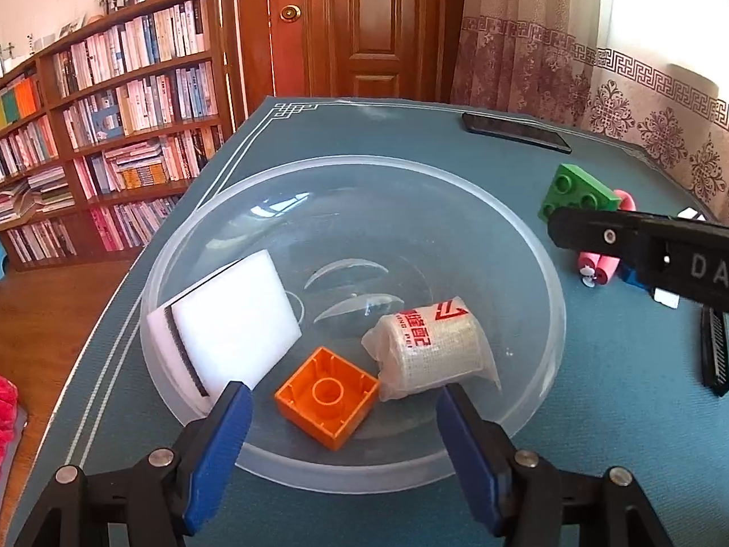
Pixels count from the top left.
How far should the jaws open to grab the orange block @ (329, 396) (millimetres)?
34 mm.
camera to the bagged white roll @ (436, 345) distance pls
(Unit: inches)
5.2 in.
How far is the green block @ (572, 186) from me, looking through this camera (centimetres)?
12.7 cm.
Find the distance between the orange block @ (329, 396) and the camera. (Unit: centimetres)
13.8 cm.
